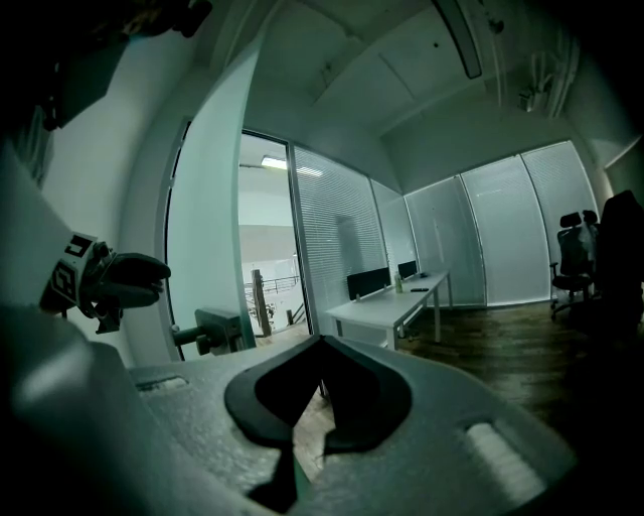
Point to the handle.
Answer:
(217, 330)

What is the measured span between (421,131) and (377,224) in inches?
88.72

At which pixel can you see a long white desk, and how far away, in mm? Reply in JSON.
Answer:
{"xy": [387, 301], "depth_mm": 1160}

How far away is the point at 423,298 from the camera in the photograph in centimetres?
104.5

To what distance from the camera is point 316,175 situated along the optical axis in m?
1.367

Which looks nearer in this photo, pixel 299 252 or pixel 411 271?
pixel 299 252

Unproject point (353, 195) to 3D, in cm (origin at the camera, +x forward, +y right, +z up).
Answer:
(167.7, 35.3, 73.8)

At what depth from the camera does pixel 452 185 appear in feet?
6.521

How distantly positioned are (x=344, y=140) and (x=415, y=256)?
2254mm

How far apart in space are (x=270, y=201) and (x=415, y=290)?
2.109 metres

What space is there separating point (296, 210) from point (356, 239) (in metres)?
0.738

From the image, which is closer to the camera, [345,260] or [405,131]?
[345,260]

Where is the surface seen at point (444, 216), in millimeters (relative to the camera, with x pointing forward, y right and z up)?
(2177, 2095, 731)

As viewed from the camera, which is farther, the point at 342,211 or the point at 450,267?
the point at 450,267

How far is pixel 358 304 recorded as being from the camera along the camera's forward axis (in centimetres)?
124.7

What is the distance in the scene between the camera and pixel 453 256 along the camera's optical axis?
2137mm

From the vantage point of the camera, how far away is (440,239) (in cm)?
228.4

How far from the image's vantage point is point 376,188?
2030mm

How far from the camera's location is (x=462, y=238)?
199.1 cm
